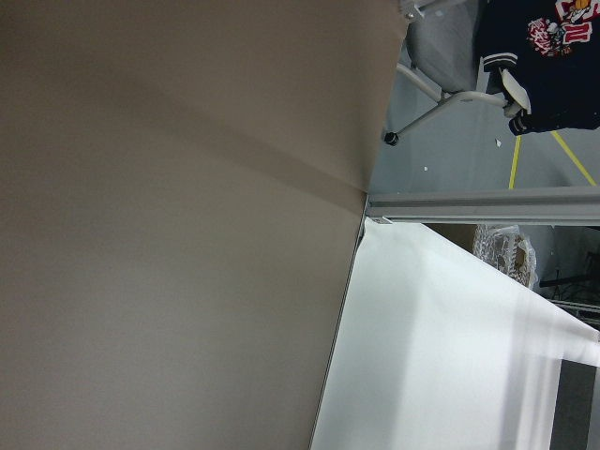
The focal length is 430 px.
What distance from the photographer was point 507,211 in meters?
0.45

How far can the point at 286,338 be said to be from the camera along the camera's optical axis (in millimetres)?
488

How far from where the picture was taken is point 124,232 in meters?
0.36

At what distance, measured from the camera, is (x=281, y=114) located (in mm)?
480

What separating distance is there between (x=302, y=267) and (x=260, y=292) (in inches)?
2.55

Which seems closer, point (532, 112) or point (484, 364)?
point (484, 364)

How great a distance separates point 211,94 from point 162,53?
0.06 meters

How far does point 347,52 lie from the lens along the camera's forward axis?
21.75 inches

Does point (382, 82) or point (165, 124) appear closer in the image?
point (165, 124)

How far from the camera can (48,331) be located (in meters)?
0.33

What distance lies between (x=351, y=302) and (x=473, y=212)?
0.20m

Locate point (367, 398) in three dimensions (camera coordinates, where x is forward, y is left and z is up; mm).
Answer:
(601, -93, -243)

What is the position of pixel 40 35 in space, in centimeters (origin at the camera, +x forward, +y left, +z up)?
(32.3, 19.5, 14.1)

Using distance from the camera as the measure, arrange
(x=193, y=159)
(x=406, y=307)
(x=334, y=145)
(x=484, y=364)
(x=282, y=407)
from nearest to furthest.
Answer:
(x=193, y=159) < (x=282, y=407) < (x=334, y=145) < (x=406, y=307) < (x=484, y=364)

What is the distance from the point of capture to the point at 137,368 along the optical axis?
14.71 inches

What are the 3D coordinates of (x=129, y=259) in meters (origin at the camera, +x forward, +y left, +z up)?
(0.369, 0.146, -0.030)

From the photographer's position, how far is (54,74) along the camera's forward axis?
0.33 metres

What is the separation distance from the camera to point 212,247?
0.42 meters

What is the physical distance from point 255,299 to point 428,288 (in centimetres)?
36.1

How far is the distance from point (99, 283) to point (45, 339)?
0.06m

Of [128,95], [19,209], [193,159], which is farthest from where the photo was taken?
[193,159]

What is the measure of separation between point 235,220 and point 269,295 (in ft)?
0.30

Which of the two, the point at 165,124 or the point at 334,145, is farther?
the point at 334,145
